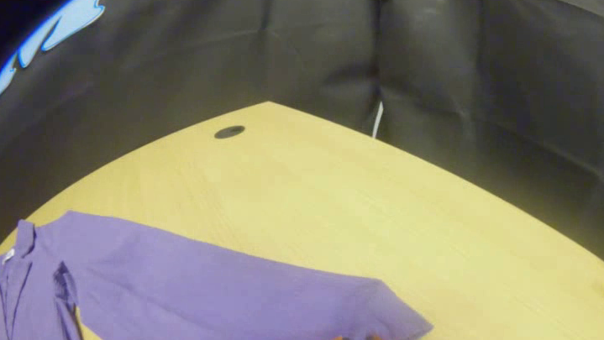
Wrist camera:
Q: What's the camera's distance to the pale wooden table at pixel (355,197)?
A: 236 mm
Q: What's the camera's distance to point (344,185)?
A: 257 mm
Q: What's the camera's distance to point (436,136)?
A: 516 mm
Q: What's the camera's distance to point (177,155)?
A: 402 mm
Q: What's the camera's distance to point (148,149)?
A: 469 mm
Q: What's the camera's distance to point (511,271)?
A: 134 mm
